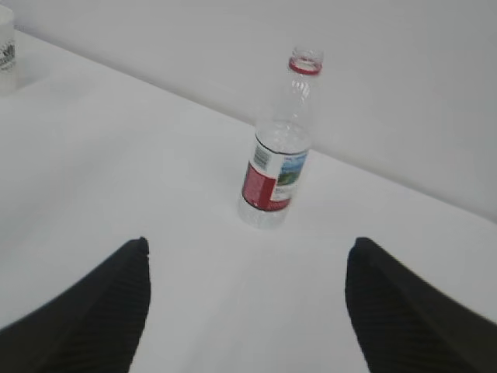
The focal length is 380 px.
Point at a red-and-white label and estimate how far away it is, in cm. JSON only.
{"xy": [273, 172], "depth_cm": 41.1}
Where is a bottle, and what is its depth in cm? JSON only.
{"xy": [282, 145], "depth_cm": 39.4}
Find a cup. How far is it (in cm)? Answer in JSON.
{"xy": [8, 47], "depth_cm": 55.9}
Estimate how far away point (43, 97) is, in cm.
59.1
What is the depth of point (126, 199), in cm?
46.4
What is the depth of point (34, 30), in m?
0.782
